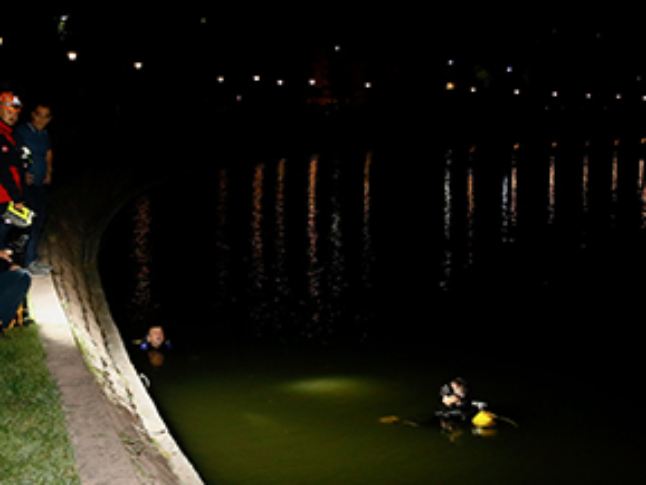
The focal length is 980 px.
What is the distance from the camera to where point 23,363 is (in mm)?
7612

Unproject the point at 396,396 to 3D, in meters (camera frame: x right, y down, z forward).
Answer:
(0.76, 1.60, 10.07)

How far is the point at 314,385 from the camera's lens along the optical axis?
34.2ft

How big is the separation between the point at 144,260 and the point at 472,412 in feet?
32.2

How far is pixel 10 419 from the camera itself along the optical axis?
20.7 feet

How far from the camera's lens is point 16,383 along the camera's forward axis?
7.12 meters

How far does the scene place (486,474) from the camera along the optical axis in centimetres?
800

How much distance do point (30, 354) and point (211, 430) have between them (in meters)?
1.92

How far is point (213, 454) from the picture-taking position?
27.4 ft

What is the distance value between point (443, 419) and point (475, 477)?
1218 mm

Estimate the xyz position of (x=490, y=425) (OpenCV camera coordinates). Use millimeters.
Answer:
(1572, 1724, 9181)

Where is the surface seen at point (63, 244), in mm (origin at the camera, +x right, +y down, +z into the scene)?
(-4064, 38, 15189)

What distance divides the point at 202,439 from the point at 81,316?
8.35 ft

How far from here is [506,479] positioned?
792 cm

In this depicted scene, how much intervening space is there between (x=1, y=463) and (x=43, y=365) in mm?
2067

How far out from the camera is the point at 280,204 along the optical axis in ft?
91.8

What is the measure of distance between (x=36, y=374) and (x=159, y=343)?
13.7 ft

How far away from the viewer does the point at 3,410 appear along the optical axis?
6509mm
